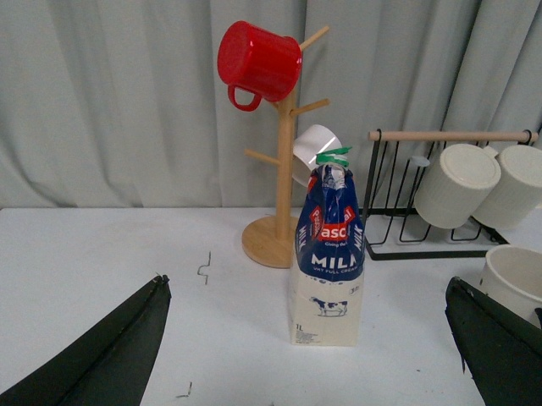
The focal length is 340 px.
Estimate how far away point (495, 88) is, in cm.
50.1
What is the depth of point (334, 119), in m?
0.519
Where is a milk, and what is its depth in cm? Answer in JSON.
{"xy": [329, 254], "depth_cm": 30.0}
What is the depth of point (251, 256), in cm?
49.7
